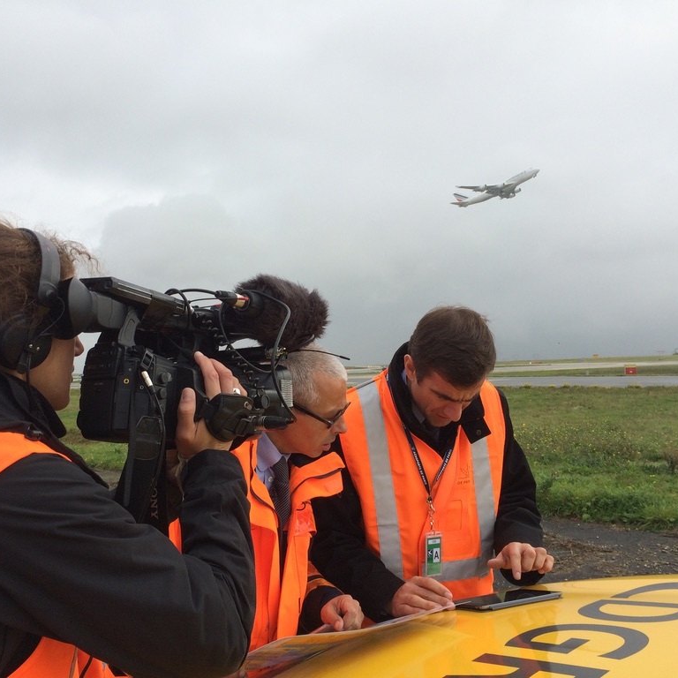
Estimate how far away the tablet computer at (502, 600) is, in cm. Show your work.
Endpoints: (457, 609), (556, 591)
Physical size ≈ 34.0 cm
Size in pixels = sqrt((556 - 457)^2 + (609 - 591)^2) = 101 px
Focal length ≈ 690 px
Distance = focal length * physical size / size in pixels = 690 * 34.0 / 101 = 232.3 cm
